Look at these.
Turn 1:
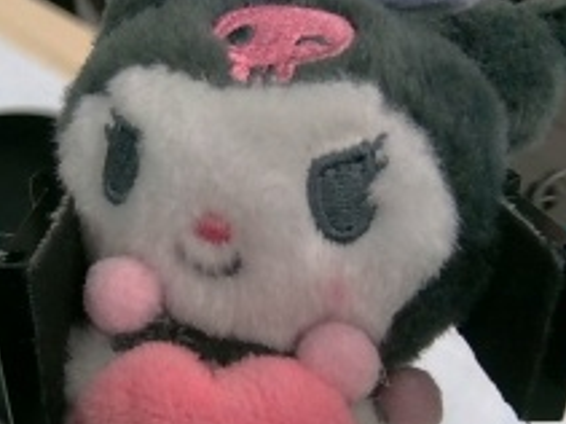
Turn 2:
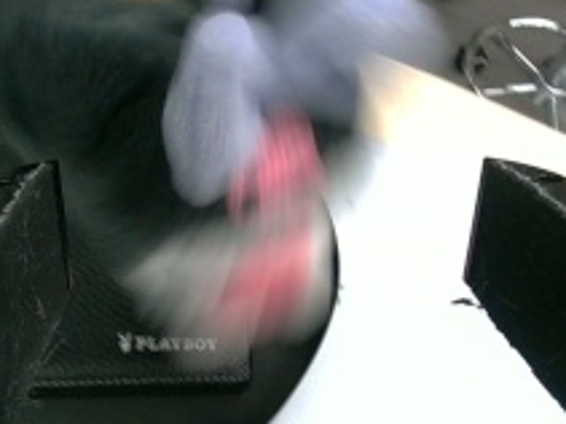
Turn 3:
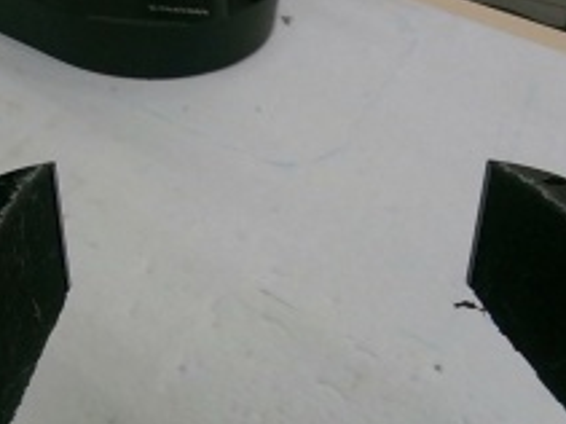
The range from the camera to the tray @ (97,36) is 10.9 inches.
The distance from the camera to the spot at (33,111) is 10.3 inches.
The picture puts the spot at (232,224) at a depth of 9.2 inches.
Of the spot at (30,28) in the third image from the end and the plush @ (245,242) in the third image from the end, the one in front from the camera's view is the plush @ (245,242) in the third image from the end.
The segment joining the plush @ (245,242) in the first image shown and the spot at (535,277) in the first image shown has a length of 1.7 inches.
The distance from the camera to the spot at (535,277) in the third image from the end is 3.4 inches.
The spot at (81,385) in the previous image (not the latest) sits 7.2 inches from the camera.
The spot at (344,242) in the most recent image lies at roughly 9.3 inches from the camera.
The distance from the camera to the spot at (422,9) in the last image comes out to 15.5 inches.
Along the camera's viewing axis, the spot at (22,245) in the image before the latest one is 3.4 inches out.
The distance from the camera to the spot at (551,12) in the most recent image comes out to 79.9 inches.
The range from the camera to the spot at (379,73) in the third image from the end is 3.3 inches.
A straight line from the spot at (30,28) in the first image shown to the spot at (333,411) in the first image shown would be 18.5 inches long.
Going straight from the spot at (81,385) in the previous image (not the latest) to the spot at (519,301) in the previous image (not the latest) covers 5.4 inches.
